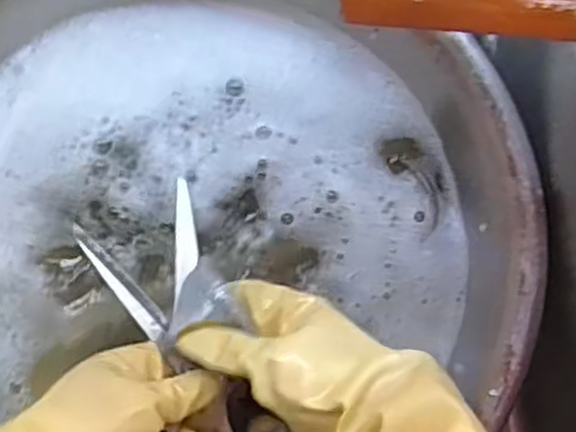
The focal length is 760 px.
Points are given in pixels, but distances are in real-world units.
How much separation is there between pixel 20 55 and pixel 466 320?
0.363 meters

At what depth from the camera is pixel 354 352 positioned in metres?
0.418

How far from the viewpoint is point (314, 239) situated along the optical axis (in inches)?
21.78

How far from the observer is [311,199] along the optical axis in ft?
1.814

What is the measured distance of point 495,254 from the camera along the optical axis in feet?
1.661

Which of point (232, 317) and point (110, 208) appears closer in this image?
point (232, 317)

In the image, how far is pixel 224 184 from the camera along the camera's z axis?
551 mm

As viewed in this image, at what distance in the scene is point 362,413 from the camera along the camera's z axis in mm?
399

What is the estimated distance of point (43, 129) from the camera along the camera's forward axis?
544 mm

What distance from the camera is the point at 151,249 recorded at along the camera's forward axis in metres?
0.554

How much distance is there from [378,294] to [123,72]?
23.9 centimetres

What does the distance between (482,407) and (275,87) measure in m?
0.266

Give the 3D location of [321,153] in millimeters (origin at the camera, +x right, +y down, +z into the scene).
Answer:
(25, -45, 556)

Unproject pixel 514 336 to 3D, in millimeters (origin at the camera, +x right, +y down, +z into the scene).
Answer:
(144, 77, 472)

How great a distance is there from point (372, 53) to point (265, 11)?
0.084m

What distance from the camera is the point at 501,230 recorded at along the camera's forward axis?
49.8 centimetres

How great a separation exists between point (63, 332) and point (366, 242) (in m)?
0.221

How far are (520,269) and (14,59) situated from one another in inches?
14.67

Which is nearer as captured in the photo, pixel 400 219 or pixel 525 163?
pixel 525 163

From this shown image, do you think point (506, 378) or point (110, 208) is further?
point (110, 208)

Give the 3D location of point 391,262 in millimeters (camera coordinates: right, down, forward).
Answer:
(75, 34, 546)
